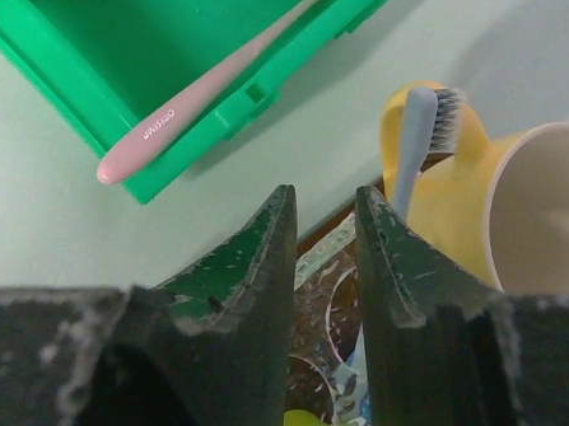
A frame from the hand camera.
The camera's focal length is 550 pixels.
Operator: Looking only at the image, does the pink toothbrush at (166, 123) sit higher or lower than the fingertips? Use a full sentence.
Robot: The pink toothbrush at (166, 123) is higher in the image.
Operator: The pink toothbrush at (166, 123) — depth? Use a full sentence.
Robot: From the look of it, the pink toothbrush is 224mm from the camera.
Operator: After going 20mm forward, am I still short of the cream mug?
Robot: yep
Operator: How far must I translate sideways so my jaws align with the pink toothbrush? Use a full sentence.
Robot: The left-right offset of the pink toothbrush with respect to the end effector is 65mm left.
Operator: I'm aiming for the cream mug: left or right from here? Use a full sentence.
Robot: From the hand's current position, the cream mug is to the right.
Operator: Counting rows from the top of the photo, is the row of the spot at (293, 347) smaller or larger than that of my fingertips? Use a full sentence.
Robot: The row number is larger for the spot at (293, 347).
